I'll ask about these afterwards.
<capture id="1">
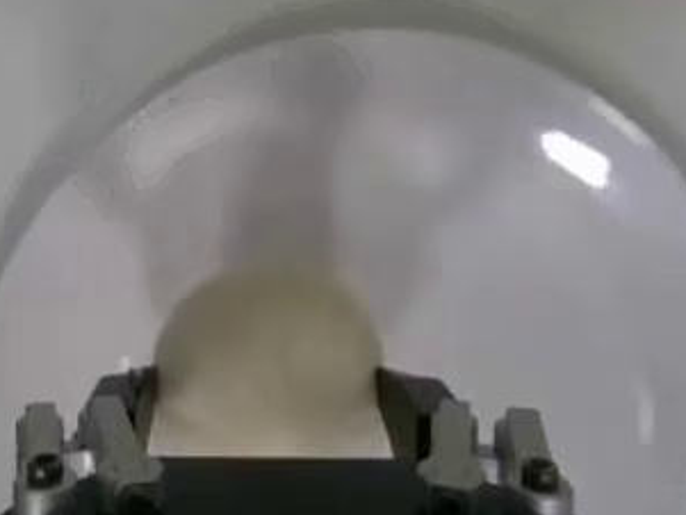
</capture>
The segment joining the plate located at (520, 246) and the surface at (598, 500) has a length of 11.0 cm.
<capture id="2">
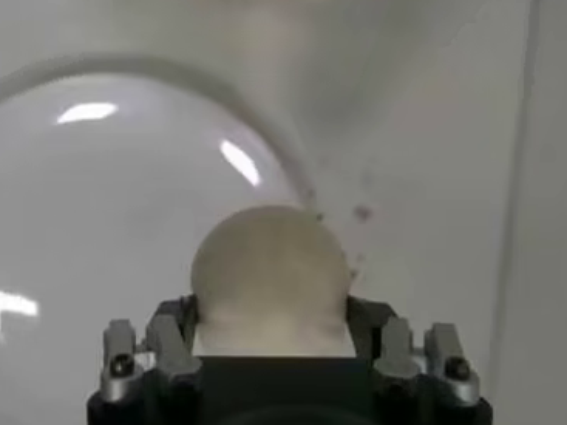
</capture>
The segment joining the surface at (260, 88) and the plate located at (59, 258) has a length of 21.5 cm.
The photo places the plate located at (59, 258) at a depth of 38.5 cm.
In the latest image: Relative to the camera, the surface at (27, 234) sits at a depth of 37.6 cm.
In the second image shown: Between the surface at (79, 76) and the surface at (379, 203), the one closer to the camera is the surface at (79, 76).
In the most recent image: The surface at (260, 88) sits 43.0 cm from the camera.
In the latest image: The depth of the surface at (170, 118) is 38.7 cm.
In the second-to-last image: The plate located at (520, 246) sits 31.0 cm from the camera.
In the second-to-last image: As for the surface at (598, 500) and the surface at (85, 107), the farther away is the surface at (598, 500).
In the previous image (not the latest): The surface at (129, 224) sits 26.9 cm from the camera.
